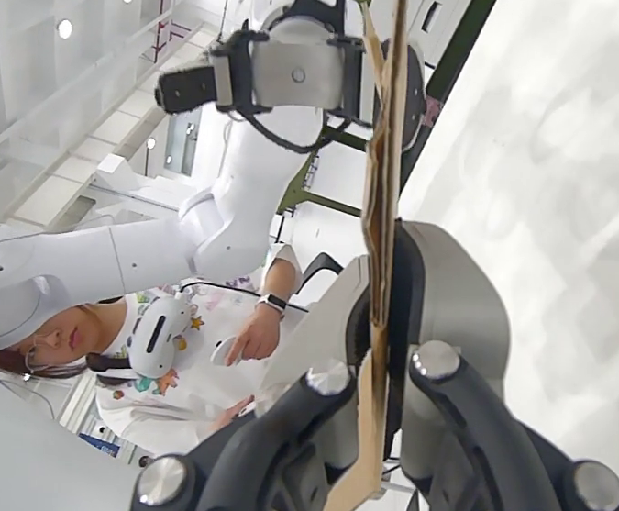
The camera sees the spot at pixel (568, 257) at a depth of 11 in.
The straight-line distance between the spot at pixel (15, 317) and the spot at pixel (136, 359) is 15 in.
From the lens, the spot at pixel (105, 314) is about 38 in away.
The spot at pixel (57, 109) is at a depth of 224 in.
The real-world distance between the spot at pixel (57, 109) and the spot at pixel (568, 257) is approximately 257 in.
